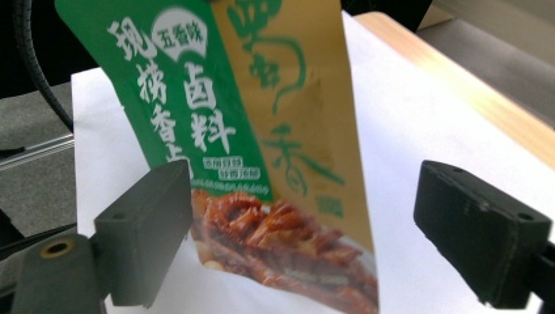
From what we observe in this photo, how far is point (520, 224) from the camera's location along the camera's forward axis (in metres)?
0.061

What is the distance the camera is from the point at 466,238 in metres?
0.076

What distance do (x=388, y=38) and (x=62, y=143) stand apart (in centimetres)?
135.9

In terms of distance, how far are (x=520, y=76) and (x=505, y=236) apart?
1858 millimetres

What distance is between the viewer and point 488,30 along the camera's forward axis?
4.037ft

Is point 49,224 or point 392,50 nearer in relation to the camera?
point 392,50

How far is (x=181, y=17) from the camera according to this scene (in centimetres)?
12.3

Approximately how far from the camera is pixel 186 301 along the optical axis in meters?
0.245

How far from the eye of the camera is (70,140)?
125.0cm

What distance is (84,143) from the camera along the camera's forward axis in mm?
362

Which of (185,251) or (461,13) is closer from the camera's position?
(185,251)

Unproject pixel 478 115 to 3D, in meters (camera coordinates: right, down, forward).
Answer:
(0.273, -0.056, 0.384)

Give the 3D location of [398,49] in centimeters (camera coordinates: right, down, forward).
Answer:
(22.2, -19.7, 51.7)

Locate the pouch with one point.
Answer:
(262, 170)

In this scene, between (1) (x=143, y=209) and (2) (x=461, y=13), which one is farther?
(2) (x=461, y=13)

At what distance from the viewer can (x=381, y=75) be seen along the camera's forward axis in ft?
1.451

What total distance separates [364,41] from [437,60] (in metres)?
0.132

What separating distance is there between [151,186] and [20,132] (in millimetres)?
1696
